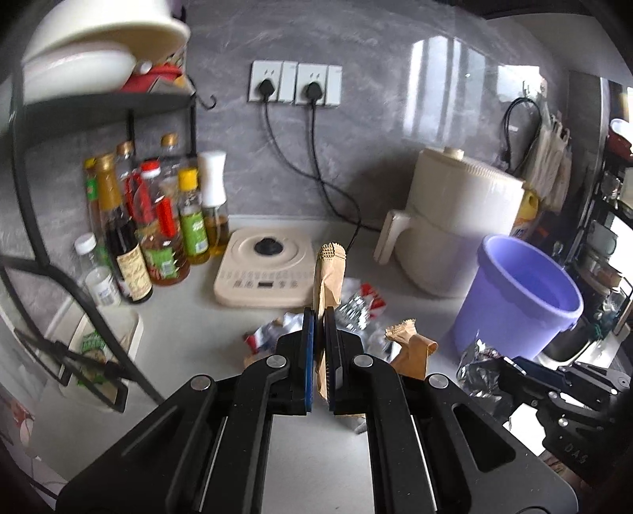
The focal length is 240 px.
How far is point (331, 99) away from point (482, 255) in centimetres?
37.9

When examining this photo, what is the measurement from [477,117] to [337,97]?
1.195ft

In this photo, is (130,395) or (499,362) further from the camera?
(130,395)

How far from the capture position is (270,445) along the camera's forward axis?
194mm

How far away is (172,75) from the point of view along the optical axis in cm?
24.3

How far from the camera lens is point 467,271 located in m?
0.372

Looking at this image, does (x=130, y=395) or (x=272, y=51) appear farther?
(x=272, y=51)

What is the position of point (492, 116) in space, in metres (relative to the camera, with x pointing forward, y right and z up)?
(0.431, 0.462, 0.357)

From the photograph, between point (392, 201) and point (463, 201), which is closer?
point (463, 201)

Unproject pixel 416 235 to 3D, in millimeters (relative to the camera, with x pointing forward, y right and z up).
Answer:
(423, 186, 35)

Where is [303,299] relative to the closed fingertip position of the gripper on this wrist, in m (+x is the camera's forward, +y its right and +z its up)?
(0.229, -0.018, -0.034)

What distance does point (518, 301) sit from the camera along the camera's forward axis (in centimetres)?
19.2

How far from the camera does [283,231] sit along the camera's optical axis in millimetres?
525

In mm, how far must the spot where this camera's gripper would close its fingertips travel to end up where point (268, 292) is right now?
244

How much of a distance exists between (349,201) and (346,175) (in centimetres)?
6.1

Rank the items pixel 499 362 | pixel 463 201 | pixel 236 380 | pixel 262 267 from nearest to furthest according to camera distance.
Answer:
pixel 236 380 < pixel 499 362 < pixel 463 201 < pixel 262 267

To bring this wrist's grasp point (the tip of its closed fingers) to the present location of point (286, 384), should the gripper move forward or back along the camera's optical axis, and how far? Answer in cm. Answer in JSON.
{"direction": "back", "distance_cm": 6.1}

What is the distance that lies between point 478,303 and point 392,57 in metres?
0.484

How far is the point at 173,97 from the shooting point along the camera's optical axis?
0.265 meters

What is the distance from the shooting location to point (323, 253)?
13.0cm

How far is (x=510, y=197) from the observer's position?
0.304m

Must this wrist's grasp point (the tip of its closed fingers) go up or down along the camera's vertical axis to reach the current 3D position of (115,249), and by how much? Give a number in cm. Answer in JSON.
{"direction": "up", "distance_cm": 4.1}

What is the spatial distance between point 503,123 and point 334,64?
1.577ft

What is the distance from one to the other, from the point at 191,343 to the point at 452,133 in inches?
26.35

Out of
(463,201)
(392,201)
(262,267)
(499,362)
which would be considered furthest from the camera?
(392,201)

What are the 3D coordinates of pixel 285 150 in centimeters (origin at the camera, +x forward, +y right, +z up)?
(45.9, -6.0, 20.8)

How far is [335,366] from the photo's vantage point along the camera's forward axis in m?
0.074
